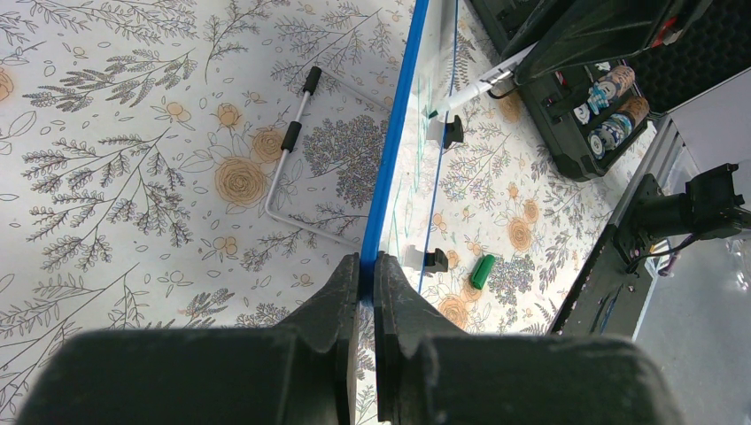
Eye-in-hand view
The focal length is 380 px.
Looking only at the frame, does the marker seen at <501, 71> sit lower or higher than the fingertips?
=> higher
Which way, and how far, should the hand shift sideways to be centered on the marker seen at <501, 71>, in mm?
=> 80 to the right
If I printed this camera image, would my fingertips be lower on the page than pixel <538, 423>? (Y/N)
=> N
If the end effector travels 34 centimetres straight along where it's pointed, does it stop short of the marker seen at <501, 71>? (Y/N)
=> N
